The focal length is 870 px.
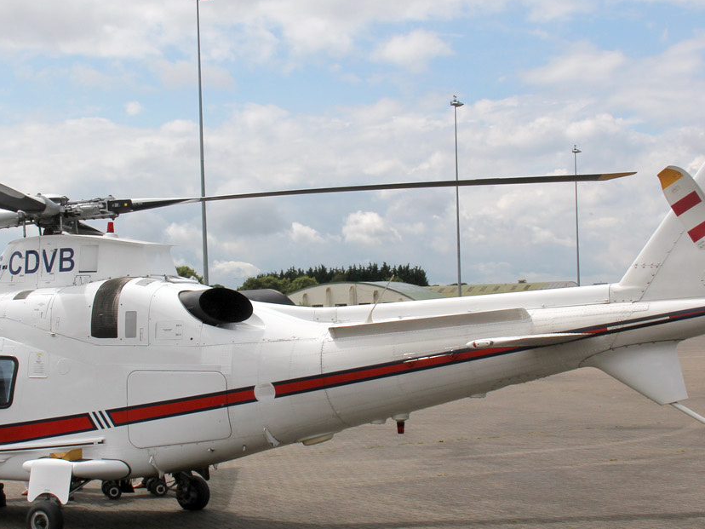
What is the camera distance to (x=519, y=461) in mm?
13427

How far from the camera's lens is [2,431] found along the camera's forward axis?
30.2ft

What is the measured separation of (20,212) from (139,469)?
308 centimetres

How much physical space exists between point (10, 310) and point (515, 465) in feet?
24.9

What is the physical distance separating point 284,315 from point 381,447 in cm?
610

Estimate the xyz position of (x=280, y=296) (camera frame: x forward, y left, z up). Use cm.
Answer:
(1131, 95, -43)

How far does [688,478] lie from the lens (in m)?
11.8

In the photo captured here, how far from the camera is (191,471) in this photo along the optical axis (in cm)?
1010

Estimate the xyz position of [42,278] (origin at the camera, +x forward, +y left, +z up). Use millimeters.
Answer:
(9807, 3591, -156)

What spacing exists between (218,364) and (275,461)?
5363 mm

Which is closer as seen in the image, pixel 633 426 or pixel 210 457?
pixel 210 457

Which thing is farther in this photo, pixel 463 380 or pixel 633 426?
pixel 633 426

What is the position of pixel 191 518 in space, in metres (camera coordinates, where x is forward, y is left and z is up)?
(9.76, 1.85, -2.92)

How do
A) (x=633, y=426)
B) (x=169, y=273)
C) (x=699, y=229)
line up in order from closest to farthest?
1. (x=699, y=229)
2. (x=169, y=273)
3. (x=633, y=426)

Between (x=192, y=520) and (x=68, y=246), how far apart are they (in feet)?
11.2

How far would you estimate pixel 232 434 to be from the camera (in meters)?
8.85

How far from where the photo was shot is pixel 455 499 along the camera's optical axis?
1064 cm

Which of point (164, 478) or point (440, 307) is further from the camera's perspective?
point (164, 478)

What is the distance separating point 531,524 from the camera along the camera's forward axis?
369 inches

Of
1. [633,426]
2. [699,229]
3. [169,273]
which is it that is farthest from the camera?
[633,426]

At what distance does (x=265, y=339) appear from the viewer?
29.4 ft

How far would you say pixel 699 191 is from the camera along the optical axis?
8.33 metres

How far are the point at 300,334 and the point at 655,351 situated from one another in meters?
3.43
